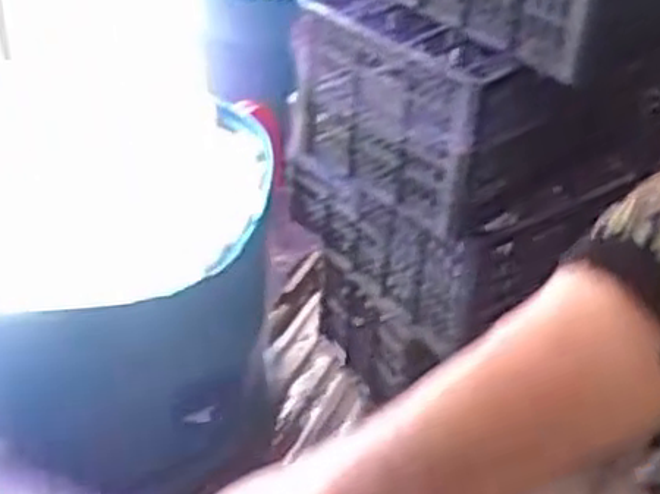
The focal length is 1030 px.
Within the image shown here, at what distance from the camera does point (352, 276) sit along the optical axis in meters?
1.49

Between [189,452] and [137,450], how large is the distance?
76mm

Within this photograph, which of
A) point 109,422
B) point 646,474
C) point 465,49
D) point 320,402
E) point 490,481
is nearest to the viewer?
point 490,481

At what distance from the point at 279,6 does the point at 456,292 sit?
58.0 cm

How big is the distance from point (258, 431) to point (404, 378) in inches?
8.66

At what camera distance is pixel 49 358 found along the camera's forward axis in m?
1.19

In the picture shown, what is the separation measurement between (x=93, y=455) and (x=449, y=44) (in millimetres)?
680

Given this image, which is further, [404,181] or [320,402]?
[320,402]

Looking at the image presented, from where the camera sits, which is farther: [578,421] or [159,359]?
[159,359]

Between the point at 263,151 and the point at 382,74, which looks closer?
the point at 382,74

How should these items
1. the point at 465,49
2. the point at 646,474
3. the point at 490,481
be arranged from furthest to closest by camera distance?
the point at 465,49, the point at 646,474, the point at 490,481

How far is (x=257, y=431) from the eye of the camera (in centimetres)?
145.6

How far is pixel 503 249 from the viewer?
1.25 metres

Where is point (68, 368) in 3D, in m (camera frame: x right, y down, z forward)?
(-0.310, 0.144, 1.214)

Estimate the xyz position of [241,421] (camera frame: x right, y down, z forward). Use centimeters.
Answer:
(-12.2, 24.1, 141.6)

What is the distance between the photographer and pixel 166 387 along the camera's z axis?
4.251 ft

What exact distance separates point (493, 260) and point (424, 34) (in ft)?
0.94

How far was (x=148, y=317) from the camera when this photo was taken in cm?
119.1

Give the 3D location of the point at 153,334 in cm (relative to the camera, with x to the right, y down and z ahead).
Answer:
(-21.1, 10.5, 122.4)

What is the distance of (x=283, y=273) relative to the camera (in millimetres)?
1762

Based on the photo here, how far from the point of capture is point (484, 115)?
110.5 cm

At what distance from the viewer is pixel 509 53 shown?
107.6 centimetres

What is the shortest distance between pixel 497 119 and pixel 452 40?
0.12 metres
